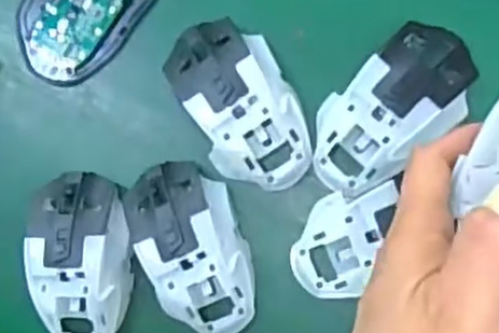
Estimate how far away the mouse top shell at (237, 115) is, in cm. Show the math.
Edge pixels: (195, 25), (284, 190)
True size: about 11.9 cm
Size in the image = sqrt((284 - 195)^2 + (190 - 25)^2) = 187 px
Focal length: about 770 px
Depth = focal length * true size / size in the image = 770 * 11.9 / 187 = 49.0 cm
